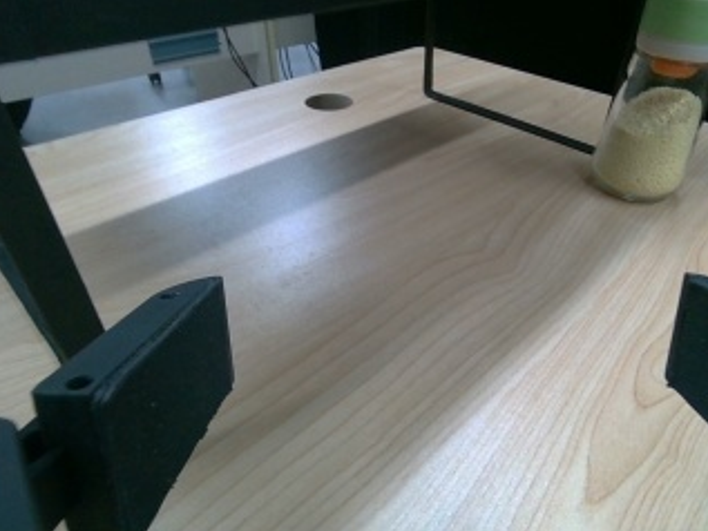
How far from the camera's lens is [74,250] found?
0.287 meters

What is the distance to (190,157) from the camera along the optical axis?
388mm

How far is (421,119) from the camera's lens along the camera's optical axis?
46.0 centimetres

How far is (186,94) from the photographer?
1.825 m

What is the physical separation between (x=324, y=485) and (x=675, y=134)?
0.301 meters

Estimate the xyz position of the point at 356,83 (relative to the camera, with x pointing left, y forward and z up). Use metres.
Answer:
(-0.004, 0.545, 0.205)

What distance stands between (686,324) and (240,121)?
42.5 cm

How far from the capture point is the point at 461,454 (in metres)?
0.180

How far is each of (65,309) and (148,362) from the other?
7.5cm

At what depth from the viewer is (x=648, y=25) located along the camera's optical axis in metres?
0.274

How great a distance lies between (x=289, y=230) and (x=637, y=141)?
23.6cm

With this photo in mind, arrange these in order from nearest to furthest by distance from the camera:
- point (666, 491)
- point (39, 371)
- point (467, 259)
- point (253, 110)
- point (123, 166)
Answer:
point (666, 491) < point (39, 371) < point (467, 259) < point (123, 166) < point (253, 110)

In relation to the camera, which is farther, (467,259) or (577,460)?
(467,259)

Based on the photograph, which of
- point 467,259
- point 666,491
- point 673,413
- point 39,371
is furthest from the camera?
point 467,259

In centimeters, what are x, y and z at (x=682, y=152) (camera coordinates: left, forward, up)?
(-22.1, 30.6, 7.6)

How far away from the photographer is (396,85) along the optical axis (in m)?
0.544

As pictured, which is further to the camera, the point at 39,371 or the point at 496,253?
the point at 496,253

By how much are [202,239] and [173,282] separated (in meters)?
0.041

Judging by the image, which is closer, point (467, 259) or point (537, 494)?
point (537, 494)

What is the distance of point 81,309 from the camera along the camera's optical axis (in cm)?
13.3

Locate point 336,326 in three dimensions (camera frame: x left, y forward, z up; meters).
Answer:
(0.008, 0.235, -0.030)

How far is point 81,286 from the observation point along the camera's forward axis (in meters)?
0.130

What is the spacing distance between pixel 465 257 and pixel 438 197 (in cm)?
7.2
